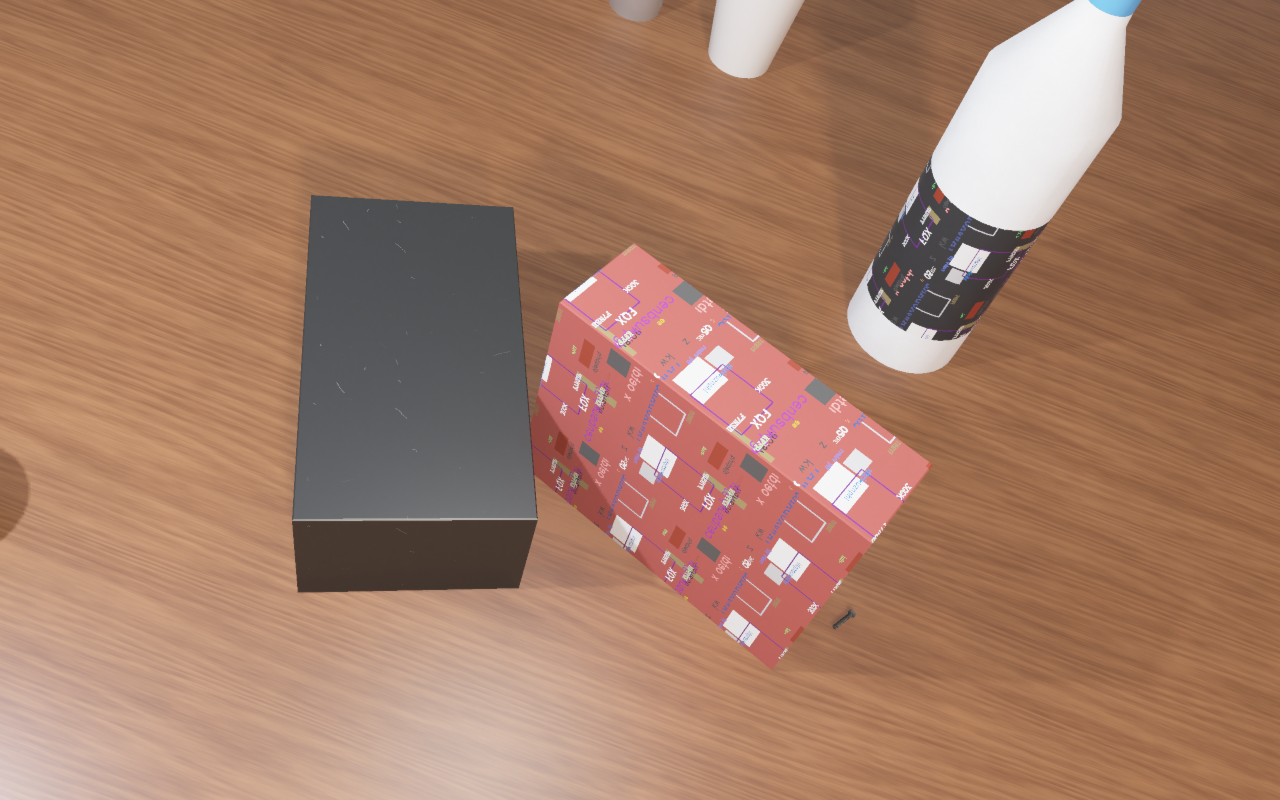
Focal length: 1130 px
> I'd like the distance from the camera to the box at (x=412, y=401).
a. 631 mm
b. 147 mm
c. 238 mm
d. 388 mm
a. 631 mm
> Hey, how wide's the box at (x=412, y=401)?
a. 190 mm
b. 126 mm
b. 126 mm
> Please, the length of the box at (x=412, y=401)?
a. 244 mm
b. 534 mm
a. 244 mm
